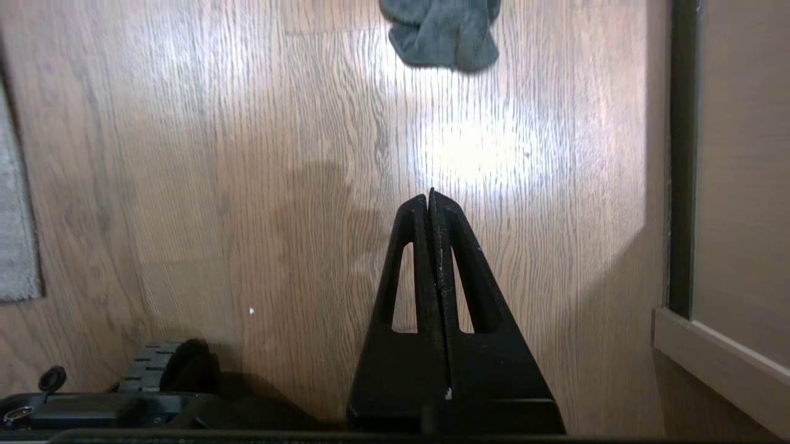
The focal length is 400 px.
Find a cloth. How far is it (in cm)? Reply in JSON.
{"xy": [440, 36], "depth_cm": 49.1}
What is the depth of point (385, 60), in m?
0.531
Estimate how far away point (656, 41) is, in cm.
52.3
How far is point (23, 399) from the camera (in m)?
0.401
